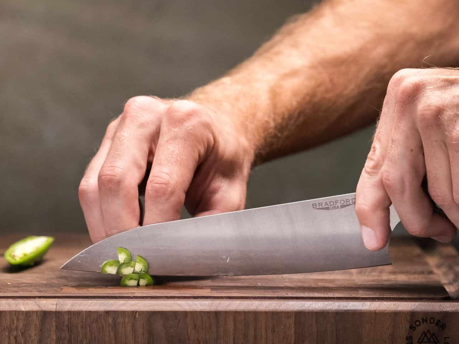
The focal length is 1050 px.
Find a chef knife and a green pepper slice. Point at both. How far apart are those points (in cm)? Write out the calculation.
Chef knife: at (309, 231), depth ≈ 61.7 cm
Green pepper slice: at (28, 250), depth ≈ 66.8 cm
Difference across the image ≈ 17.9 cm
Depth difference = 66.8 − 61.7 = 5.1 cm
Total distance = √(difference across the image² + depth difference²) = √(17.9² + 5.1²) = 18.6 cm
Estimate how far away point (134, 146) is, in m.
0.661
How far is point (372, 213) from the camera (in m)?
0.575
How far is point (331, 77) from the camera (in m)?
0.853
